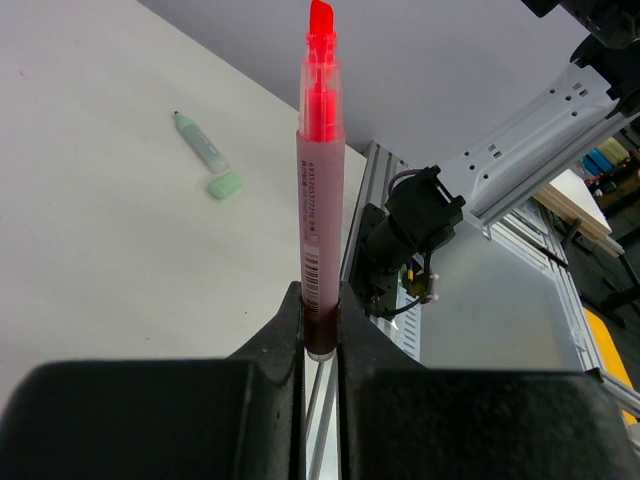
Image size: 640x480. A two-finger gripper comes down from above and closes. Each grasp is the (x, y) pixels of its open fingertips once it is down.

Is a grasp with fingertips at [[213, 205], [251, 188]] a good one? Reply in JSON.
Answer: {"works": false, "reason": "slips"}

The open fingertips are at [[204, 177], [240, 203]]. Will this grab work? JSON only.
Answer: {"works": true}

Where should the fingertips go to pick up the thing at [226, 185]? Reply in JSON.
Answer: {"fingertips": [[211, 176], [239, 200]]}

